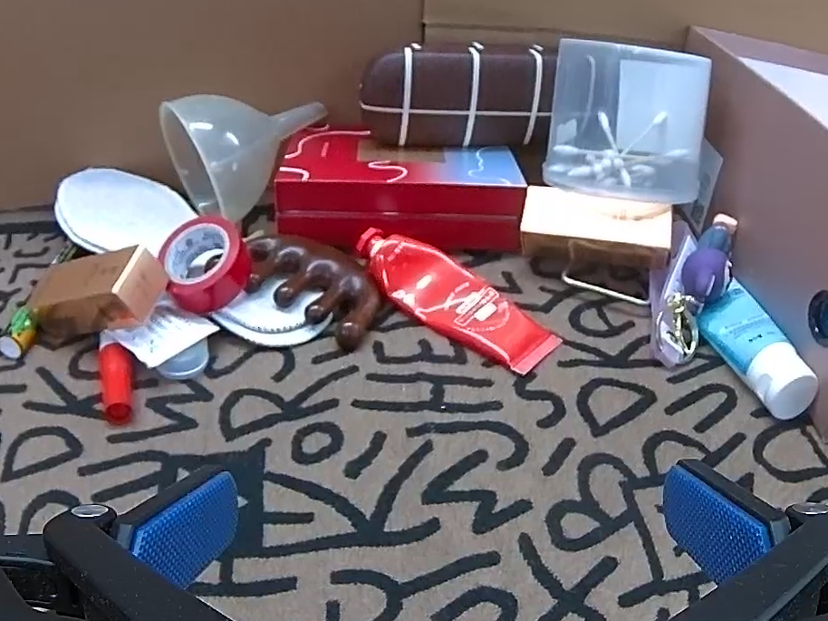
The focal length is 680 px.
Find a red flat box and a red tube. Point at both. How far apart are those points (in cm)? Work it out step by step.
Red flat box: pixel (399, 191), depth ≈ 36.8 cm
Red tube: pixel (460, 302), depth ≈ 34.2 cm
Difference across the image ≈ 6.9 cm
Depth difference = 36.8 - 34.2 = 2.6 cm
Straight-line distance = √(difference across the image² + depth difference²) = √(6.9² + 2.6²) = 7.4 cm
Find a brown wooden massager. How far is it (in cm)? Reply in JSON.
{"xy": [349, 289], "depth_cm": 34.6}
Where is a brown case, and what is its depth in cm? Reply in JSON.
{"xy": [458, 96], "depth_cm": 39.2}
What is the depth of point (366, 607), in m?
0.212
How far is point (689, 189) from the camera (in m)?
0.357
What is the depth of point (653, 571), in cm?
22.7
